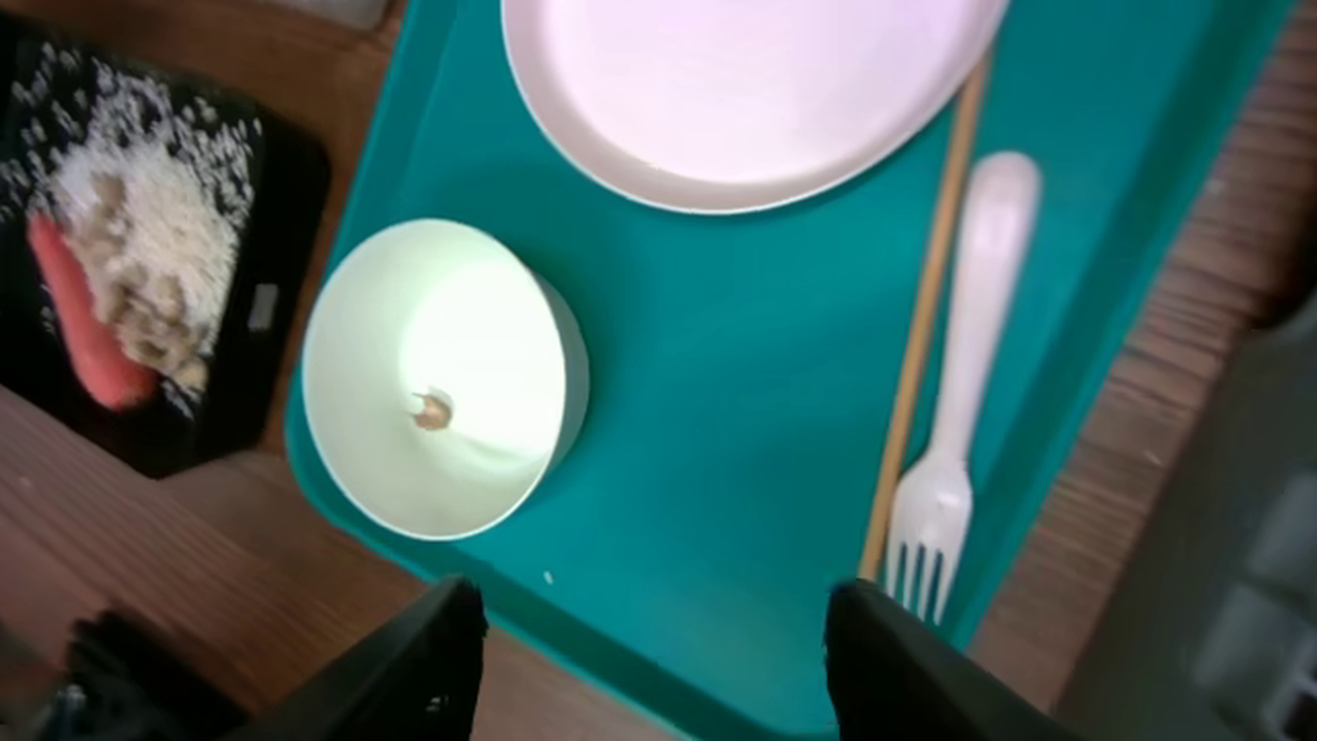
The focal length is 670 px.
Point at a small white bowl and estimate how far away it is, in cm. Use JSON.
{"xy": [445, 381], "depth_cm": 29.7}
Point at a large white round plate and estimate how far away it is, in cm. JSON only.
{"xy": [743, 83], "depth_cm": 25.0}
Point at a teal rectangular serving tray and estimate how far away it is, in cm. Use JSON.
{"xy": [743, 453], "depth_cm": 25.5}
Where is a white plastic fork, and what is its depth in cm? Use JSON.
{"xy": [964, 392], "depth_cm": 22.0}
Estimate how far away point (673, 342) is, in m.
0.263
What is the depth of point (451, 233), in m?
0.253
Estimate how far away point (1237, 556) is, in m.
0.171
